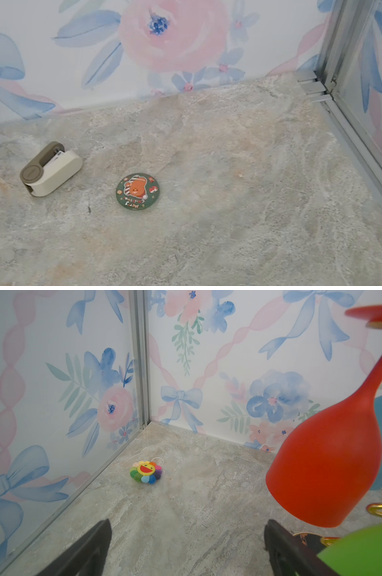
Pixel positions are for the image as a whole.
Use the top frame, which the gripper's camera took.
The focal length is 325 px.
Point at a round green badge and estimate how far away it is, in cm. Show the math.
Pixel: (136, 192)
Endpoints: (115, 191), (159, 191)
Span in pixels = 159 - 115 = 44 px
True span ≈ 5.0 cm
Depth = focal length * true span / span in pixels = 325 * 5.0 / 44 = 36.9 cm
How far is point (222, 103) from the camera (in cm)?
45.4
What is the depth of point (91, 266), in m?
0.328
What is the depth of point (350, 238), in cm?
32.6
